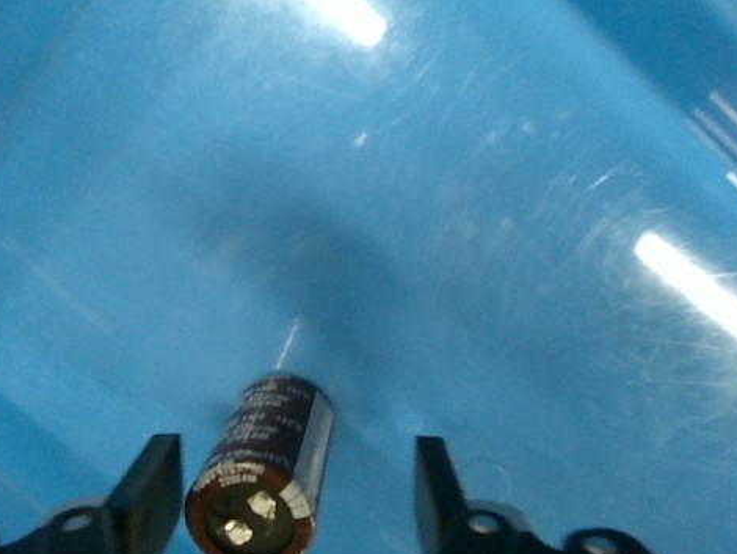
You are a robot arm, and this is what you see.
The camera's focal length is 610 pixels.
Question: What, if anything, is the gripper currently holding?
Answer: The gripper is not holding anything.

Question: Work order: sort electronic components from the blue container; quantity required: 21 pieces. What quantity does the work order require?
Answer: 21 pieces

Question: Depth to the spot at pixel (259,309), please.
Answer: It's about 172 mm away.

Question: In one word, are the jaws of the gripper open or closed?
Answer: Open

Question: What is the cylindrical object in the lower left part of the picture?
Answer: It is a capacitor with a dark printed sleeve and two metal terminals.

